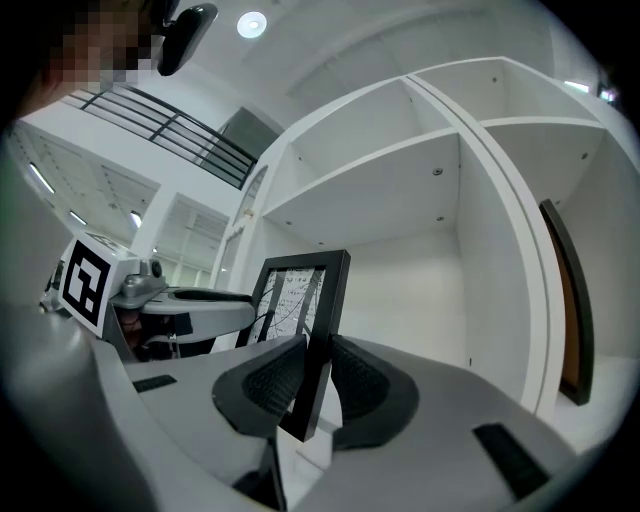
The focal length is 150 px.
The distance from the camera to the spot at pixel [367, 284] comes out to 383 mm.
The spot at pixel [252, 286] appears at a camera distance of 312 mm.
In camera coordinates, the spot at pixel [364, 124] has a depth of 349 mm.
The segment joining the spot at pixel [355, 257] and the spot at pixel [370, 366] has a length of 381 mm.
